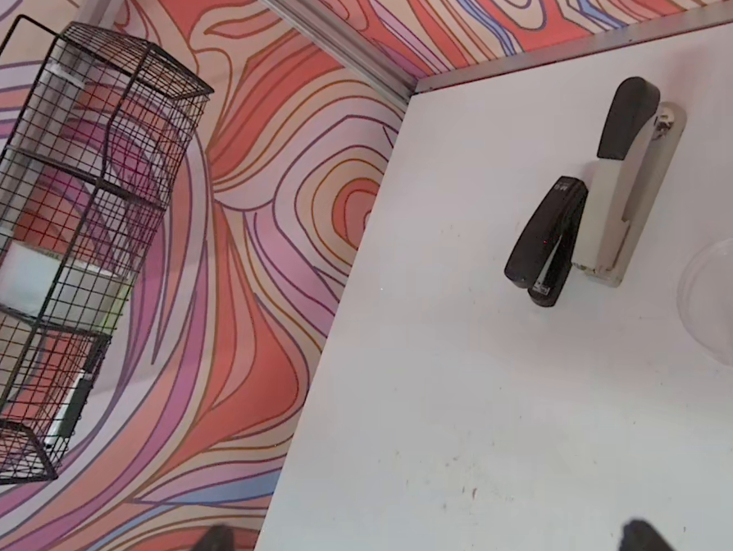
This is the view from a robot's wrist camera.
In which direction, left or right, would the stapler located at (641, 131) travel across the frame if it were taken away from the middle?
right
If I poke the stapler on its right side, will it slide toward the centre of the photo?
yes
